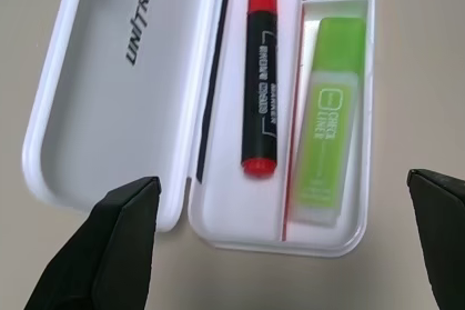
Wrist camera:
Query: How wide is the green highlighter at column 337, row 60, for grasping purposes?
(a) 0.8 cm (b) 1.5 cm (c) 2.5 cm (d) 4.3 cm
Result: (c)
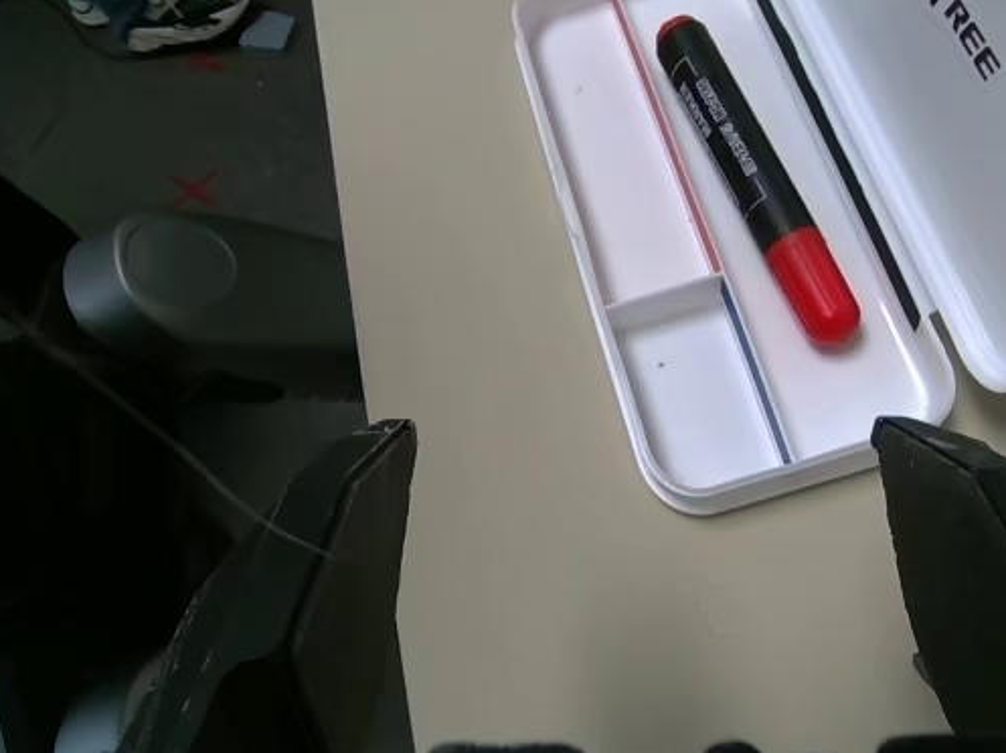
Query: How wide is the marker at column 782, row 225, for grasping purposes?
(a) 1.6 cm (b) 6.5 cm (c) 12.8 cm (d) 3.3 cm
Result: (a)
